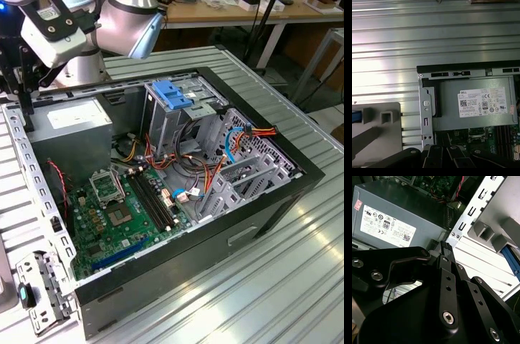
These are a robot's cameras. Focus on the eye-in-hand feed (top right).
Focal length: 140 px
the camera and the grey holder seen at <380, 140> less than 20cm apart?
Answer: No.
closest to cam between the spot at pixel <376, 124> and the spot at pixel <512, 89>?
Answer: The spot at pixel <512, 89>.
For this photo, is the spot at pixel <428, 101> or the spot at pixel <519, 34> closer to the camera?
Answer: The spot at pixel <428, 101>.
